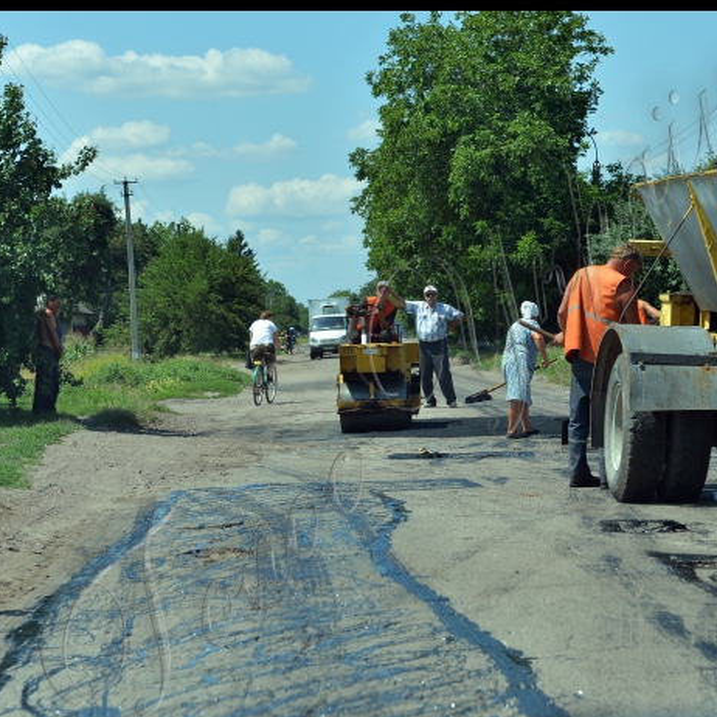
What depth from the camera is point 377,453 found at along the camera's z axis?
13.9 metres

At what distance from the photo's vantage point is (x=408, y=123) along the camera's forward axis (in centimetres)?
4359

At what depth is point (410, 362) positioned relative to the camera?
17.2 metres

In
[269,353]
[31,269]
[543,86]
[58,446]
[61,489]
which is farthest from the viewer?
[543,86]

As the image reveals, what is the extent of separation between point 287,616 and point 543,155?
1276 inches

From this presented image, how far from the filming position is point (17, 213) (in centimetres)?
1834

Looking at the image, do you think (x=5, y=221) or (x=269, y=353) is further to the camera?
(x=269, y=353)

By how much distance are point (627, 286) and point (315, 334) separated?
50753mm

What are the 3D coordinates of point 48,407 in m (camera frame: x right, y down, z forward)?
(-4.54, 0.72, 19.05)

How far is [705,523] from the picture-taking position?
8.68m

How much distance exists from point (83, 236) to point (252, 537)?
11.7m

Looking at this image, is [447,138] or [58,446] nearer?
[58,446]

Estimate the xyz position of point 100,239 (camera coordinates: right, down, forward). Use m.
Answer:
(-4.17, -1.92, 20.94)

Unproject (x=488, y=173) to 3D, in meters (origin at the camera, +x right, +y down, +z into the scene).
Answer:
(3.79, -5.43, 37.44)

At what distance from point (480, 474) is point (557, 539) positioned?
12.0 ft

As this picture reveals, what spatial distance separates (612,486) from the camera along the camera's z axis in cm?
992

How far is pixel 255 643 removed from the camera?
5.75 m

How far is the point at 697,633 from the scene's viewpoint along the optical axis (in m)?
5.70

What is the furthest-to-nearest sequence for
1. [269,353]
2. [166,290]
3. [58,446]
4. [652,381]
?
[166,290] → [269,353] → [58,446] → [652,381]

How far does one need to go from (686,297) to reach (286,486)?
390 cm

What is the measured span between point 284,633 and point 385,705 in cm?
124

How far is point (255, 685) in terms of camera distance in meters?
5.08

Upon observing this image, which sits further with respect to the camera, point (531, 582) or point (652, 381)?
point (652, 381)
